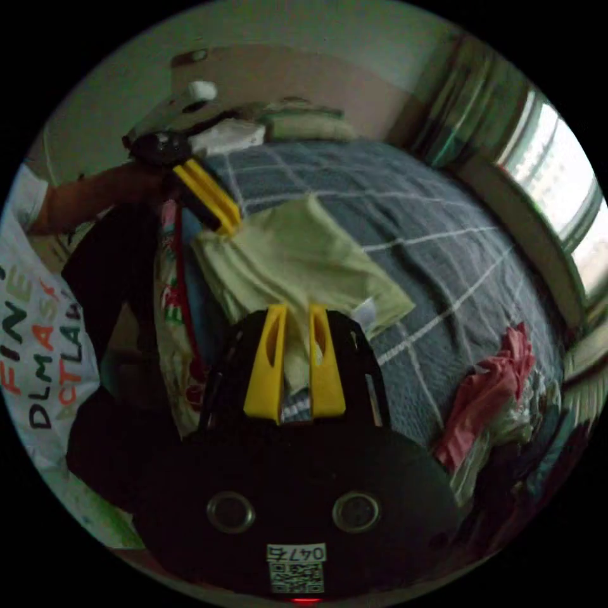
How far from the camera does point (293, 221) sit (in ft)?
1.16

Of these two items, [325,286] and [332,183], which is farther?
[332,183]

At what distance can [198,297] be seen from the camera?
0.28 m

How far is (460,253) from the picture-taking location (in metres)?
0.53

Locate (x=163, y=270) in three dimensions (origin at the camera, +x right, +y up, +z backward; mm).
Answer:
(-304, 81, -307)

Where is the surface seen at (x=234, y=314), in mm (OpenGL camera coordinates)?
(-109, -10, -259)

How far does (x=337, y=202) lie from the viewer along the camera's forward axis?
478mm

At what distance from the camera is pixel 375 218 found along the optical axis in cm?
47.9

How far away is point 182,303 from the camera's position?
276 millimetres

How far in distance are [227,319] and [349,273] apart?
0.23 metres

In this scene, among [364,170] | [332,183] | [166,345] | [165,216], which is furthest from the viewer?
[364,170]

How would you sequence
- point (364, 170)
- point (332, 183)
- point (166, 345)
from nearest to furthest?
point (166, 345)
point (332, 183)
point (364, 170)

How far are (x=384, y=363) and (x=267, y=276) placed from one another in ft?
0.86

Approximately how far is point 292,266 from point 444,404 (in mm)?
437

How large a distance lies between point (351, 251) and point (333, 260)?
4.8 cm

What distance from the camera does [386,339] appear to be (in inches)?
12.53

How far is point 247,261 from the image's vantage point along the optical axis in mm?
314

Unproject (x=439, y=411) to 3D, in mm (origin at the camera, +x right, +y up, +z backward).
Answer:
(282, -219, -276)

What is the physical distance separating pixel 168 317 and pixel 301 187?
50.7 cm

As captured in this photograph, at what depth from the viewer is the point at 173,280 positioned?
0.29 m

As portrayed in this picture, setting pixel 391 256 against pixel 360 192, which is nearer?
pixel 391 256

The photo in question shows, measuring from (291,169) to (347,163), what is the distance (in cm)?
32.2

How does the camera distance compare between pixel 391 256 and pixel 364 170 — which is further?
pixel 364 170
